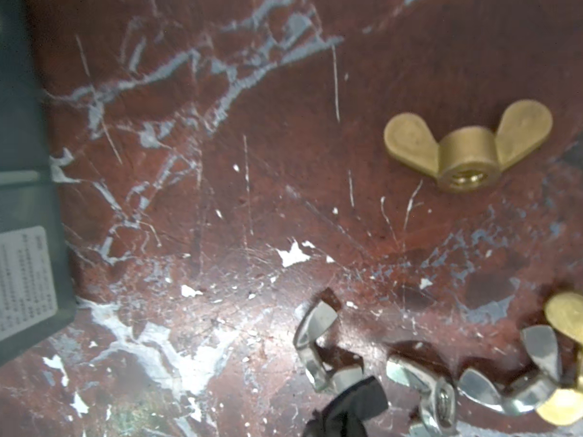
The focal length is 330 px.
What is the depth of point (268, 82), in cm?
11.4
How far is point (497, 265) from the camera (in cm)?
11.8
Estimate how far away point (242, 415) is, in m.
0.154
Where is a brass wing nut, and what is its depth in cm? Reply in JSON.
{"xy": [465, 161], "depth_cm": 9.3}
